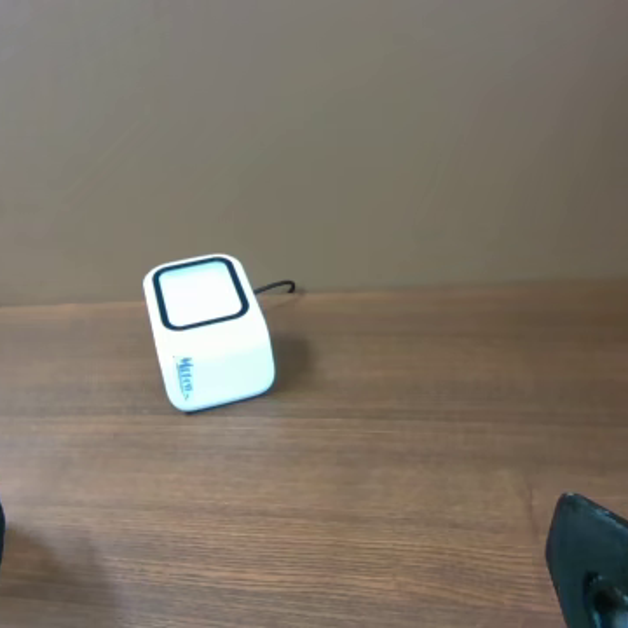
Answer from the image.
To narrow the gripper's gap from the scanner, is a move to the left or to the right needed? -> left
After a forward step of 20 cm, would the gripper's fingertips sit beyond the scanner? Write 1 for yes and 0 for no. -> 0
